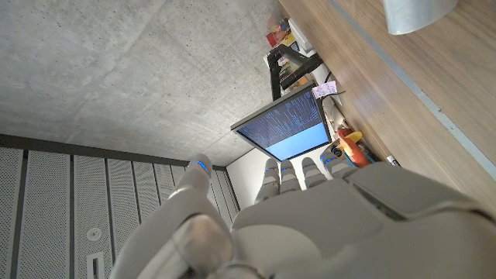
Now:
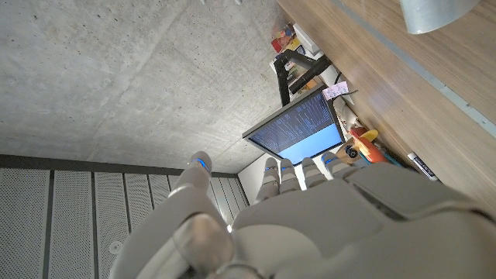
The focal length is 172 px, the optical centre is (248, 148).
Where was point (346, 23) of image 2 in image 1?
[337, 21]
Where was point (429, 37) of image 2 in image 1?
[409, 40]
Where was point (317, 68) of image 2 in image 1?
[309, 66]
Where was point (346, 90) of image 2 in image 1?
[334, 90]
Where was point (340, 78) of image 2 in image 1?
[330, 78]
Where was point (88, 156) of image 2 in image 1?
[67, 138]
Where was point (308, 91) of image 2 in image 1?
[299, 87]
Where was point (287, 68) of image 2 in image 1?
[280, 63]
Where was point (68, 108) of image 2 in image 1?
[45, 85]
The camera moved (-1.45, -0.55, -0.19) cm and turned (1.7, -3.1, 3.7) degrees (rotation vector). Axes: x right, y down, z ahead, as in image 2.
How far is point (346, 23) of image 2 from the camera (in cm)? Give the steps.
Same point in image 1: (337, 21)
Lens distortion: small, but non-square pixels can throw off triangulation
Estimated depth ~ 35.2 cm
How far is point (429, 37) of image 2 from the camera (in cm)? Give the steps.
Same point in image 1: (409, 40)
Lens distortion: small, but non-square pixels can throw off triangulation
Estimated depth ~ 20.7 cm
